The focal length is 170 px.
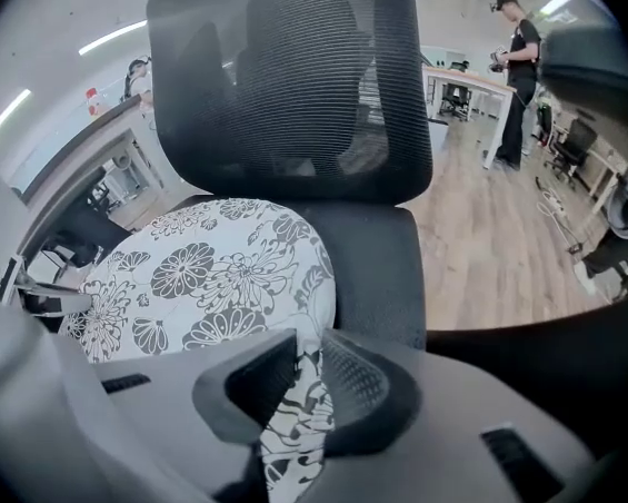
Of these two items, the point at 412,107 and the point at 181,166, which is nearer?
the point at 412,107

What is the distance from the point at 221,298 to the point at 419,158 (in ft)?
0.791

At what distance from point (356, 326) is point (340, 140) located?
180mm

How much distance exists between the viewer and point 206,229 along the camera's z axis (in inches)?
6.87

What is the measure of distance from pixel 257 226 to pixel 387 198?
161 millimetres

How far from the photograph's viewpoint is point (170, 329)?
0.121 metres

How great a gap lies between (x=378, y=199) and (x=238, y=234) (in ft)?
0.566

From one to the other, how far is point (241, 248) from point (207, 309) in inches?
2.60

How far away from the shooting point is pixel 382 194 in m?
0.194

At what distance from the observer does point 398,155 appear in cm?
15.3

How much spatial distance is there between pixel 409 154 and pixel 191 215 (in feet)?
0.909

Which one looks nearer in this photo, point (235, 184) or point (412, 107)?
point (412, 107)

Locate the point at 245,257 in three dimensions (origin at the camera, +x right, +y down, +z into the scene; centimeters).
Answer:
(-6.6, 0.6, 15.2)

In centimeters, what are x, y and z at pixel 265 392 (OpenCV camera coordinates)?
(-2.5, 7.5, 7.2)

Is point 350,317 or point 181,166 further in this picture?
point 181,166

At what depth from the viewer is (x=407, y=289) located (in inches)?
5.08

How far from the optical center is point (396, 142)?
14.5cm

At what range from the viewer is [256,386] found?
6.5 cm

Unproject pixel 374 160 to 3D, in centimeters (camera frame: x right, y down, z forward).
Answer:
(6.7, -9.9, 16.5)

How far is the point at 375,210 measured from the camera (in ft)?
0.611

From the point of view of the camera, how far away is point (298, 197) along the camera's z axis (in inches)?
8.84
